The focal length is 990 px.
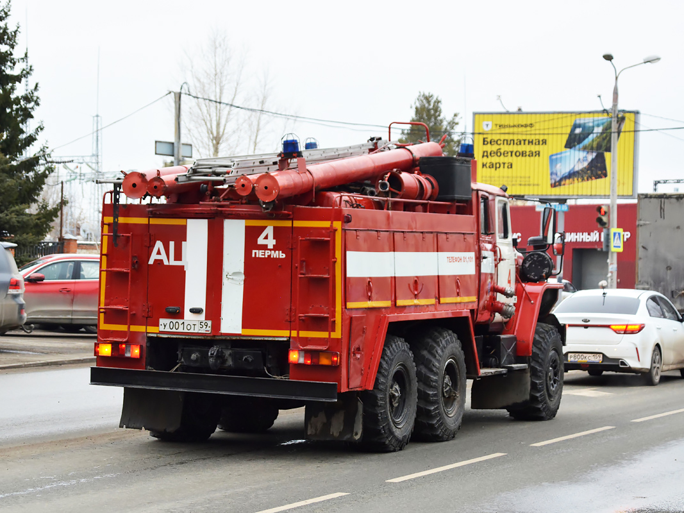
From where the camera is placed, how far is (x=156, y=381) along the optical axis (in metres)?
8.99

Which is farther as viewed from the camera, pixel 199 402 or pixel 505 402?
pixel 505 402

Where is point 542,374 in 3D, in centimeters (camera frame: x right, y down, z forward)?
(245, 144, 1217)

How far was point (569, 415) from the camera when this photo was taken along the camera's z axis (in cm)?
1295

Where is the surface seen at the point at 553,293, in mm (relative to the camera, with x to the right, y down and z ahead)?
(2735, 477, 12869)

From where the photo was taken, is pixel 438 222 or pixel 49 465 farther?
pixel 438 222

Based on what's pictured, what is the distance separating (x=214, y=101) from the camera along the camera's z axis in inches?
1453

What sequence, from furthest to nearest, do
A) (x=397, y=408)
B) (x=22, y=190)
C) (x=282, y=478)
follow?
1. (x=22, y=190)
2. (x=397, y=408)
3. (x=282, y=478)

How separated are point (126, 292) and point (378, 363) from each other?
7.92ft

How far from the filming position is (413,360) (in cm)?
989

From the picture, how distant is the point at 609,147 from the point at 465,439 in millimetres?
38806

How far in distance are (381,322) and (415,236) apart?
1.10 metres

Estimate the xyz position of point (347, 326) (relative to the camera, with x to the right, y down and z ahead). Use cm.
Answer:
(5, 60, 859)

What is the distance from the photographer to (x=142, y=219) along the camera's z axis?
9.13m

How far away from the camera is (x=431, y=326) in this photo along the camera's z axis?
33.5 ft

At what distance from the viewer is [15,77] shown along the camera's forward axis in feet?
128

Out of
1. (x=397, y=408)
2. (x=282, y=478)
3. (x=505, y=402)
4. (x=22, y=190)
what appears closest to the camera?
(x=282, y=478)

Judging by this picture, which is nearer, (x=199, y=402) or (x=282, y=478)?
(x=282, y=478)

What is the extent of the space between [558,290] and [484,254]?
6.67ft

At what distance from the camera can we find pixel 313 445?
9.86 metres

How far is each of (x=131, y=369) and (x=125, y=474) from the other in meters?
1.28

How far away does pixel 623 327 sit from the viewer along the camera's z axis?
54.8ft

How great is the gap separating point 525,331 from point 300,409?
310 cm
